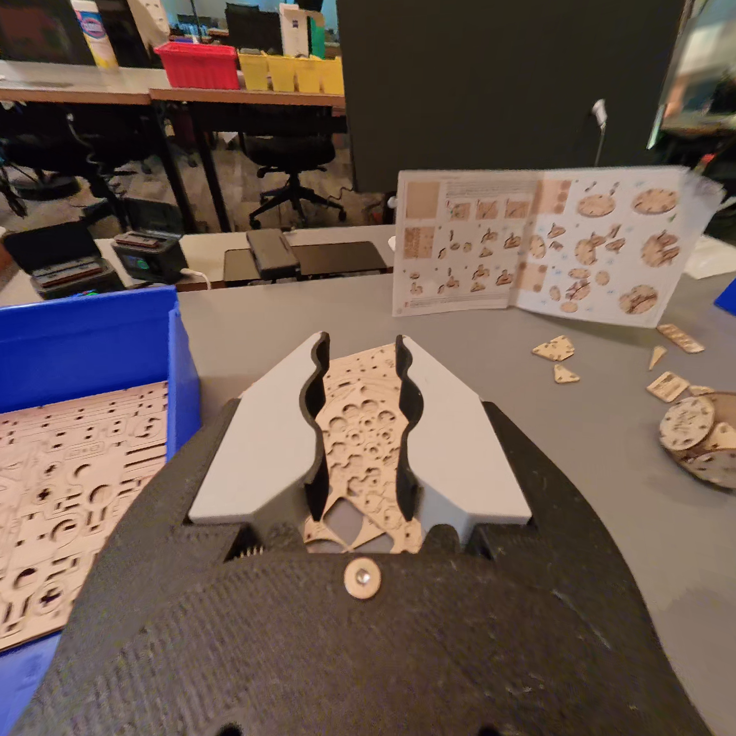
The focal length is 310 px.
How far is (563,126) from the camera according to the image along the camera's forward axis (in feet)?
1.274

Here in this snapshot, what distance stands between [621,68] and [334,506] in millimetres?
608

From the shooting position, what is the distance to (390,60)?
30.3 cm

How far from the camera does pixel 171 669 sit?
4.1 centimetres

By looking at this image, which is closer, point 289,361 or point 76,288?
point 289,361

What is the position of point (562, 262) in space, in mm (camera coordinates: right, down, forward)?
(244, -133, 389)

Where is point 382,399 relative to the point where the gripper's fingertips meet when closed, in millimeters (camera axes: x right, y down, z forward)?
(15, 47, 168)

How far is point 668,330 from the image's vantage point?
1.425 ft

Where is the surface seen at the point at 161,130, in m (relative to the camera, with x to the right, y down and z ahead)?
(-0.970, -1.114, 1.451)

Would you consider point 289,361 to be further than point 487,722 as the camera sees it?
Yes

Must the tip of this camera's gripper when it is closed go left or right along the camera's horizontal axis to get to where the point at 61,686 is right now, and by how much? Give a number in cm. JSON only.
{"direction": "left", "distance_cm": 4.2}

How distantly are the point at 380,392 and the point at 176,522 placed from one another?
0.890 ft

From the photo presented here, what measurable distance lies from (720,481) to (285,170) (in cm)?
223.4

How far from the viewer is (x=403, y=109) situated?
32.2 cm

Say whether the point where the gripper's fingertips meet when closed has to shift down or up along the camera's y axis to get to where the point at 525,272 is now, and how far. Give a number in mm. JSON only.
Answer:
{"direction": "up", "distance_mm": 116}

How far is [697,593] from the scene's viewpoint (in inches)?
8.82

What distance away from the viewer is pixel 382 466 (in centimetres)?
27.2

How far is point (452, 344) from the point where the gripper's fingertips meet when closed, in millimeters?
261

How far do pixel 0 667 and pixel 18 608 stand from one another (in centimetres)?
2.7

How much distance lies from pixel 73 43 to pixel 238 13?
83.9cm

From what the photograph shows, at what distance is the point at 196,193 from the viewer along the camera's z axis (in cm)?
243.8

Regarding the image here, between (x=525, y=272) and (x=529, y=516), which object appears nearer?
(x=529, y=516)

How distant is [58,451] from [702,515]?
1.778 feet

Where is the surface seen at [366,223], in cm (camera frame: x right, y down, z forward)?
(-1.3, -106.3, 226.8)

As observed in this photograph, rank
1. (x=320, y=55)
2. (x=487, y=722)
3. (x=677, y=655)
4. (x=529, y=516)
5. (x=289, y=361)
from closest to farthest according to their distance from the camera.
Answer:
(x=487, y=722) → (x=529, y=516) → (x=289, y=361) → (x=677, y=655) → (x=320, y=55)

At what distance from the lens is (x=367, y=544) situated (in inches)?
9.11

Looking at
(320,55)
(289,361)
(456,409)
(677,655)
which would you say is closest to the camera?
(456,409)
